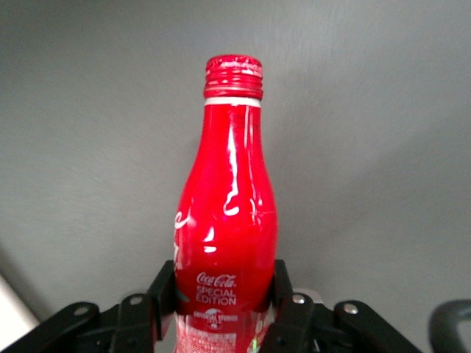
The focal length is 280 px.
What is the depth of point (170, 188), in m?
0.221
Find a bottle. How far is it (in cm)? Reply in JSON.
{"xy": [226, 223], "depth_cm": 11.6}
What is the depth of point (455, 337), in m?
0.230
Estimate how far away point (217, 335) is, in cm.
12.2
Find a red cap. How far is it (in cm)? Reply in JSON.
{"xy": [232, 75], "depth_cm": 11.8}
